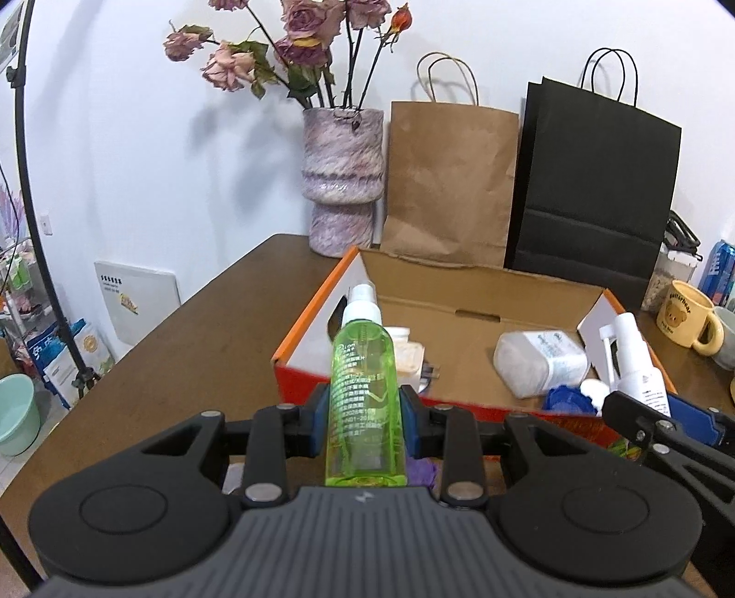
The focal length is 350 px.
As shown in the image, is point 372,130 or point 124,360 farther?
point 372,130

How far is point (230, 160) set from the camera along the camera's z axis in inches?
25.22

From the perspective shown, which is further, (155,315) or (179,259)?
(155,315)

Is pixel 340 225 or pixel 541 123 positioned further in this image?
pixel 340 225

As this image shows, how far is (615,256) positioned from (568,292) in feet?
0.518

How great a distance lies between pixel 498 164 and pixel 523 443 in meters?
0.489

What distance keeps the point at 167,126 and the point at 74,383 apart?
0.649m

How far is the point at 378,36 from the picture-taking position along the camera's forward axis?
0.462m

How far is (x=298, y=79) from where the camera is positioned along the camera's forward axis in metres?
0.431

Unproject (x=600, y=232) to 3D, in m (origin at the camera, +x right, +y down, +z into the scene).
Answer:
(0.348, -0.102, 0.425)

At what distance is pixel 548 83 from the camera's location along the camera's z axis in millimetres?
359

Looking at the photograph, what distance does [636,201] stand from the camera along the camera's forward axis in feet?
1.261

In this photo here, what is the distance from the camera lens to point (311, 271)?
1.683 ft

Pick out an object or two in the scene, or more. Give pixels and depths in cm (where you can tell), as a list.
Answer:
- purple lid (421, 472): 20.9 cm
- black paper bag (594, 193): 40.5 cm
- green spray bottle (366, 391): 13.4 cm
- brown paper bag (451, 184): 50.0 cm
- clear plastic jar (539, 364)
- blue lid (566, 401): 26.3 cm

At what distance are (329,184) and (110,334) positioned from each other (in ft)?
3.790

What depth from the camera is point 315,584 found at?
3.6cm

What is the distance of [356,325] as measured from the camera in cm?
16.8

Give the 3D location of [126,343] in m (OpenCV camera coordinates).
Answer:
(-0.897, 0.161, 1.046)
